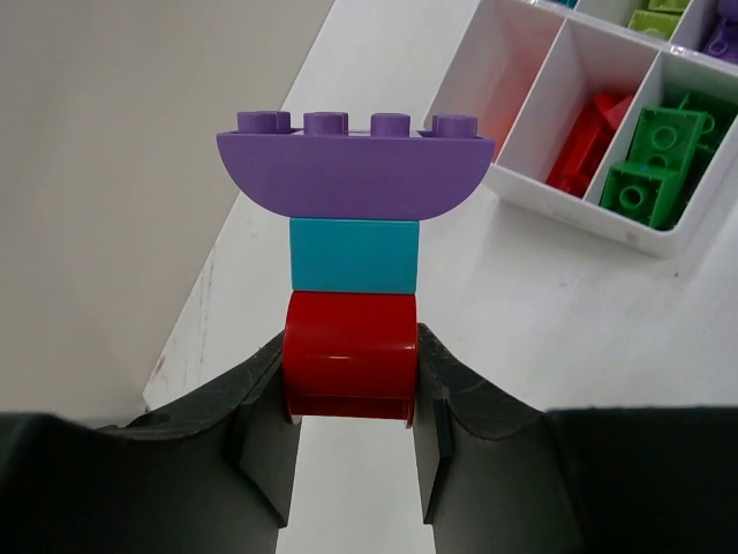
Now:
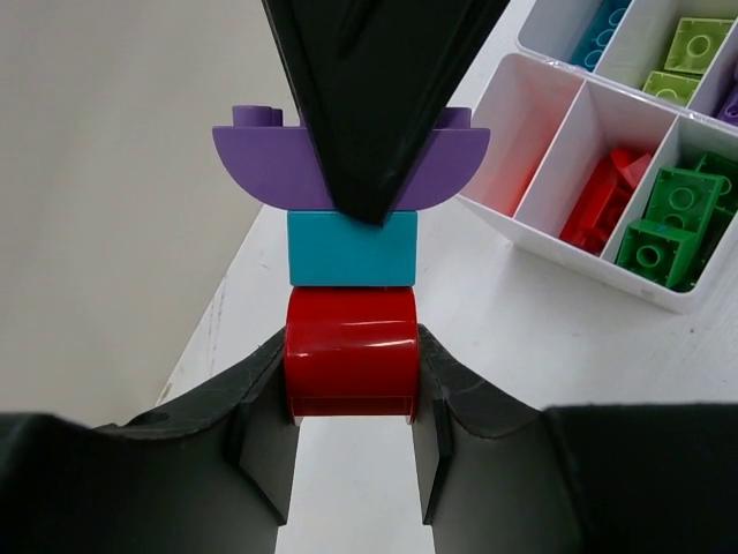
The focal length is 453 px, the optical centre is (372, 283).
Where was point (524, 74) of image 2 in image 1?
[504, 15]
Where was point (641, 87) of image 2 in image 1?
[625, 25]
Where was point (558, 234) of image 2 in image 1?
[544, 181]
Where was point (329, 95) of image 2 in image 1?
moved
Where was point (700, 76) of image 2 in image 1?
[682, 13]
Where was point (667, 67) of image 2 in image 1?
[651, 7]
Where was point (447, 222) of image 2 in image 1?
hidden
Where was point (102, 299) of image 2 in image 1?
[89, 272]
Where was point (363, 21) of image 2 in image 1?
moved
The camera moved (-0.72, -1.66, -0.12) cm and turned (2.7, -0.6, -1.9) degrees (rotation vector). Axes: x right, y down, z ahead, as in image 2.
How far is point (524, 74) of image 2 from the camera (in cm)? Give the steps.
Match in image 1: (504, 15)
Lens distortion: small
Corrected for the turn = (504, 15) rotated by (-2.7, 0.6, 1.9) degrees = (514, 47)
Shift in y = 47 − 74 = -27 px
Pixels from centre = 47 − 283 = -236 px
Depth = (focal length × move down − pixels from centre × move ahead) ÷ shift = (453 × (-1.66) − (-236) × (-0.12)) ÷ (-27) = (-751.98 − 28.32) ÷ (-27) = -780.3 ÷ (-27) = 28.9 cm
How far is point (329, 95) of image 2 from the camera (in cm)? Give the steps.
Match in image 1: it moved, so can't triangulate
Depth by eye ≈ 9.2 cm
